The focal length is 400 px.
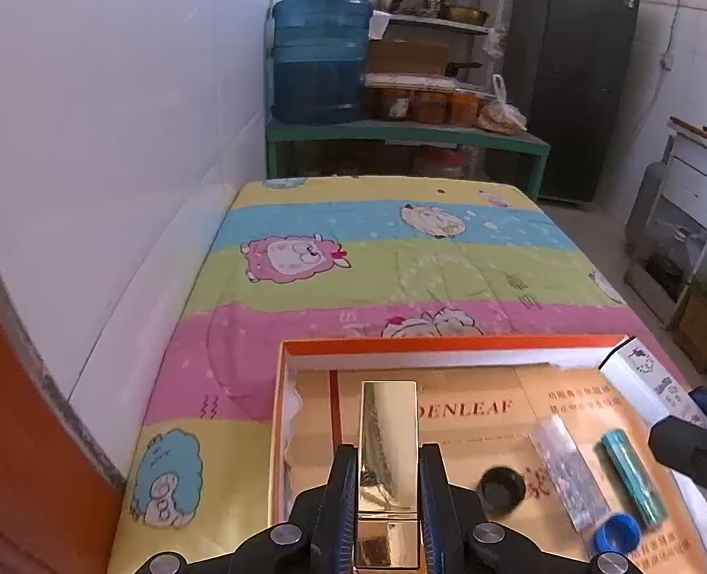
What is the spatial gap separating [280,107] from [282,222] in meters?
0.669

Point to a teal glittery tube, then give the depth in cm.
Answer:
[636, 480], 20.3 cm

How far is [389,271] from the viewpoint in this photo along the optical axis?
1.411 feet

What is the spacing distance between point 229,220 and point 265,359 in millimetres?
293

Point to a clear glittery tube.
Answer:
(571, 473)

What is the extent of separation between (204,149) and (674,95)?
7.573 ft

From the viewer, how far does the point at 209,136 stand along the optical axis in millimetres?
485

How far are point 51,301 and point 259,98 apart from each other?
836 millimetres

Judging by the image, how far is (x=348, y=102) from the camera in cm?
104.0

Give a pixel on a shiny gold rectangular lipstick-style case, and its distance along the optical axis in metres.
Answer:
(389, 460), 0.110 metres

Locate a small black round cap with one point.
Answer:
[501, 489]

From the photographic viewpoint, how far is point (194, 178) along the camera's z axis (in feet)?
1.423

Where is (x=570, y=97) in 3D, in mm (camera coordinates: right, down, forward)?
(1119, -1080, 1779)

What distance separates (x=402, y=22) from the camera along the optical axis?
1823mm

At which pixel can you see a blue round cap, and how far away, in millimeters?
(618,535), 174 millimeters

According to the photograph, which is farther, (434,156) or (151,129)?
(434,156)

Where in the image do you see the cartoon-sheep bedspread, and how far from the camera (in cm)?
[399, 259], 45.0 cm

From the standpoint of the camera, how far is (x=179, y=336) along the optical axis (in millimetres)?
342

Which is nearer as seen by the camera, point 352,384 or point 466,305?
point 352,384

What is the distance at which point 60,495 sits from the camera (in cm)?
15.3

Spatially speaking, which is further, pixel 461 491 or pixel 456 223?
pixel 456 223

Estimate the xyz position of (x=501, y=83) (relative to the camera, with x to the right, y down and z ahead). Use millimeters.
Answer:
(418, -627, 1036)

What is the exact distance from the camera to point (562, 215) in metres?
1.999
